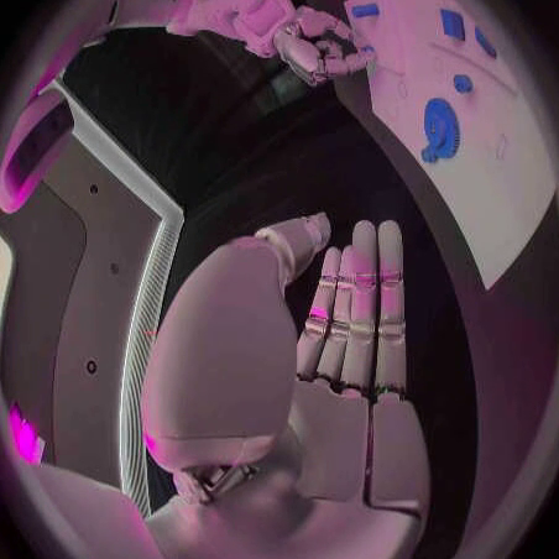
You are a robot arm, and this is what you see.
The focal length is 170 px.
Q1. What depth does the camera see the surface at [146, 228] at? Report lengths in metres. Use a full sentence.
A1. Along the camera's viewing axis, the surface at [146, 228] is 1.38 m out.

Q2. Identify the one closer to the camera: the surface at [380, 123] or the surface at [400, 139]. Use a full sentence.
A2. For the surface at [380, 123] versus the surface at [400, 139], closer to the camera is the surface at [400, 139].

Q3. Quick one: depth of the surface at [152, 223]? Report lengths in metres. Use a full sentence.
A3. Relative to the camera, the surface at [152, 223] sits at a depth of 1.43 m.

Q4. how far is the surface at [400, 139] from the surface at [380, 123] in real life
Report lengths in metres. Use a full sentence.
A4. The distance from the surface at [380, 123] to the surface at [400, 139] is 0.10 m.

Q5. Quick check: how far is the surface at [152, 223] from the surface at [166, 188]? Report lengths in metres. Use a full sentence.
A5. The distance of the surface at [152, 223] from the surface at [166, 188] is about 0.36 m.

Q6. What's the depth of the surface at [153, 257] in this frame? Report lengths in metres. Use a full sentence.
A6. From where the picture was taken, the surface at [153, 257] is about 1.44 m away.

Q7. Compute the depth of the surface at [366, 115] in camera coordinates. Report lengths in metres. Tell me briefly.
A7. The camera depth at the surface at [366, 115] is 0.36 m.

